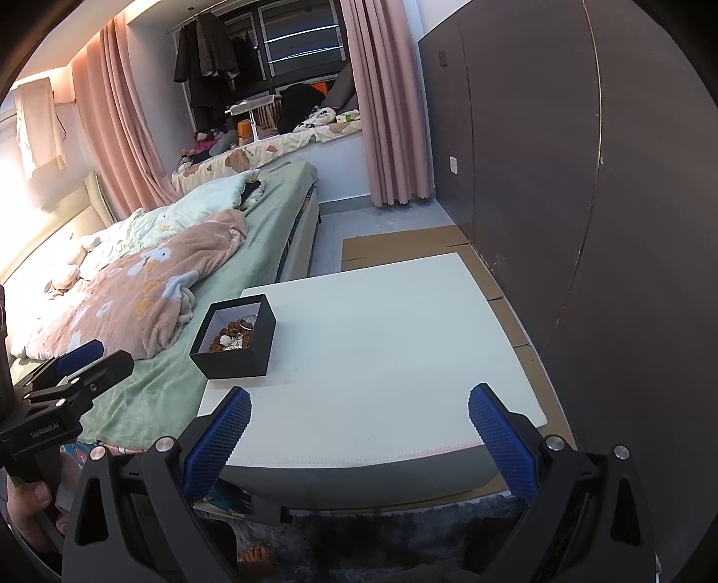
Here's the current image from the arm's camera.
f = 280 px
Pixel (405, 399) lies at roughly 0.3 metres from the camera.
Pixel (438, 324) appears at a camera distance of 0.4 metres.
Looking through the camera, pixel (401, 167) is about 1.6 metres away.
